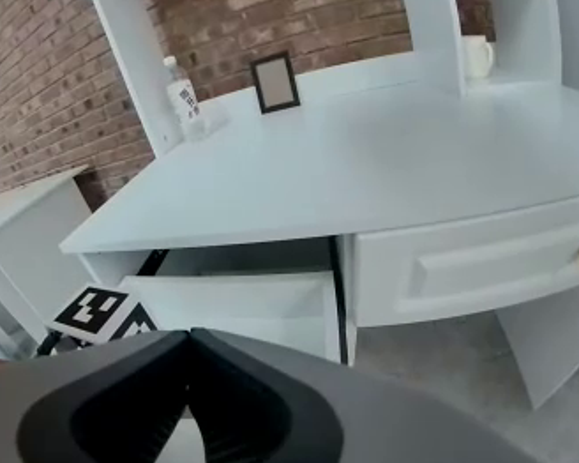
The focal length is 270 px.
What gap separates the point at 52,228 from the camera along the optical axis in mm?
694

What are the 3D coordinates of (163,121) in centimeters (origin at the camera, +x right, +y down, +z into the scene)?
(-31.4, -28.9, 59.5)

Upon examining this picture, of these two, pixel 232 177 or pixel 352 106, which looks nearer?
pixel 232 177

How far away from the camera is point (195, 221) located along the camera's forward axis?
0.958ft

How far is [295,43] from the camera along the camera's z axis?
67.6 cm

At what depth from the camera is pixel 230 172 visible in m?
0.395

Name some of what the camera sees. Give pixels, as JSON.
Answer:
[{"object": "clear plastic bottle", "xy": [179, 96]}]

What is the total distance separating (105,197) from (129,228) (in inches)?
36.29

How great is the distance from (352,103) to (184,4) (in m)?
0.566

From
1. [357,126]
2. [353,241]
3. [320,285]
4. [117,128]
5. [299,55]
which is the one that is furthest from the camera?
[117,128]

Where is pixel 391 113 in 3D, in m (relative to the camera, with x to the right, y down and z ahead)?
(0.197, -0.206, 0.482)

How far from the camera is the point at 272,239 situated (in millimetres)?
266

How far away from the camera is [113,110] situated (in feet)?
2.495

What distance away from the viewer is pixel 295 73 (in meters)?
0.726

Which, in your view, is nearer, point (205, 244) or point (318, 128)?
point (205, 244)

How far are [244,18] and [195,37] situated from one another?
0.162 metres

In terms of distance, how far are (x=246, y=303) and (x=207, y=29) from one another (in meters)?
0.758

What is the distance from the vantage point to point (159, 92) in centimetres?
58.3
